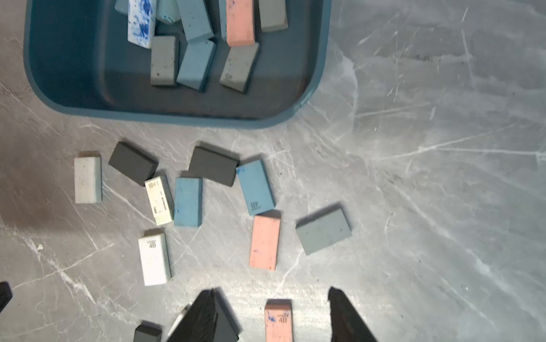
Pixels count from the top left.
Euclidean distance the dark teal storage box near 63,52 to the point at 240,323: 289 mm
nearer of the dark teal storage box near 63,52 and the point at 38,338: the dark teal storage box near 63,52
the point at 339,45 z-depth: 235 mm
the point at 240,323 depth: 256 mm
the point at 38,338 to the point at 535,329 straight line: 479 mm
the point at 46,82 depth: 214 mm
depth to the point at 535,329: 220 mm
